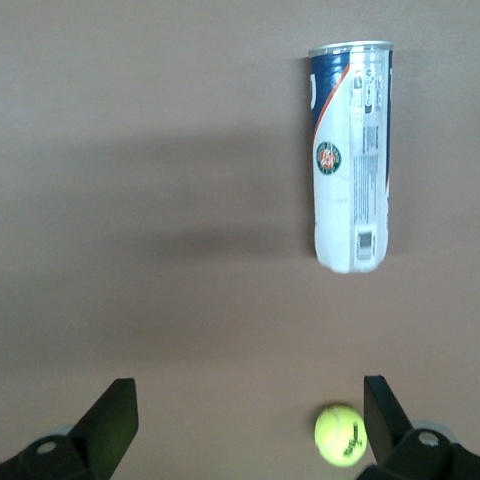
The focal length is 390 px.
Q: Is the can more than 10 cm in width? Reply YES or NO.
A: NO
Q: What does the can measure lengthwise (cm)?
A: 20.3 cm
